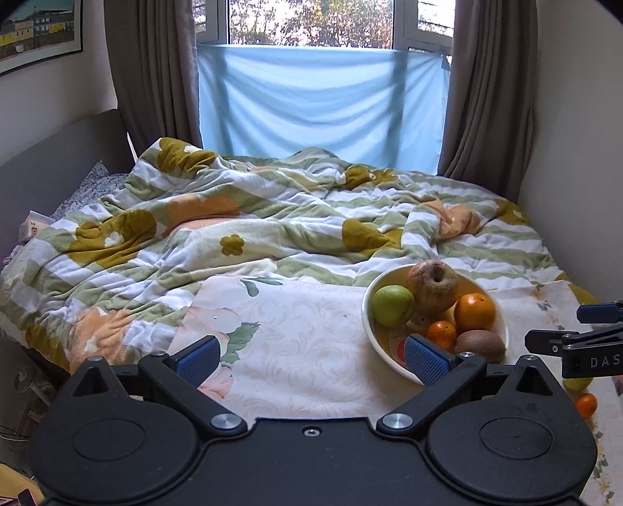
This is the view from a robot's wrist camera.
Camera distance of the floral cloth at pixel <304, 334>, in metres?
0.349 metres
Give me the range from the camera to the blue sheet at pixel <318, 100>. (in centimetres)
128.3 centimetres
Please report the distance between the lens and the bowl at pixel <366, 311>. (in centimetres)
33.0 centimetres
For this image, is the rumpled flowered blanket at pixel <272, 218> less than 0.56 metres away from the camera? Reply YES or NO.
NO
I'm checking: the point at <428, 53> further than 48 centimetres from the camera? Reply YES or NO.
YES
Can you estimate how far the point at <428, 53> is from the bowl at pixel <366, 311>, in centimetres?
142.2 centimetres
